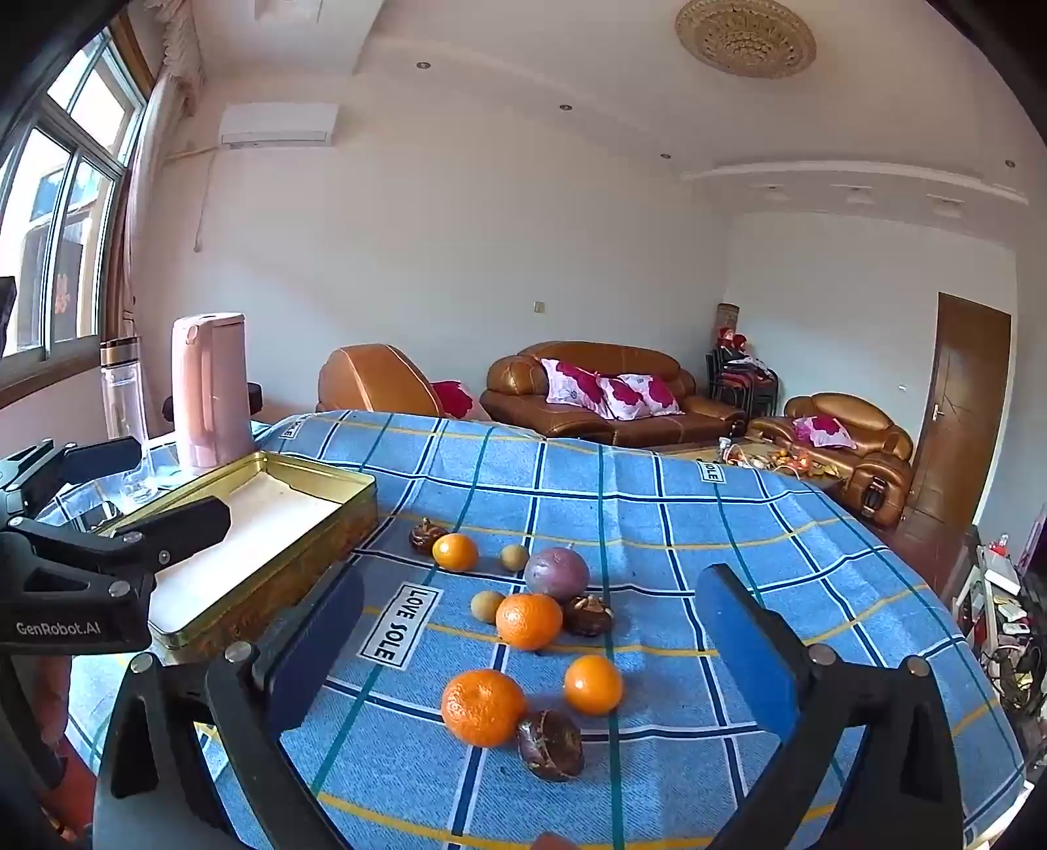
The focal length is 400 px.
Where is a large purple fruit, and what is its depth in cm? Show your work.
Location: (557, 573)
Edge pixels: (527, 563), (588, 582)
Apparent size = √((588 - 527)² + (582 - 563)²) = 64 px
Real size ≈ 5.1 cm
Depth = focal length × real size / apparent size = 400 × 5.1 / 64 = 31.9 cm
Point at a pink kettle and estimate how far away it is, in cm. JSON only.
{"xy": [209, 361], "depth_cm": 40.9}
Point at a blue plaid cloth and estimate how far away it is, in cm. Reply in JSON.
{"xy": [681, 750], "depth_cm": 17.9}
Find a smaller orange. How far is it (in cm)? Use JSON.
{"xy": [594, 688], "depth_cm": 20.7}
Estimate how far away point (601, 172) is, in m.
2.859
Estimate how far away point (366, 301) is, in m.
2.353
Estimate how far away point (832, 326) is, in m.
3.041
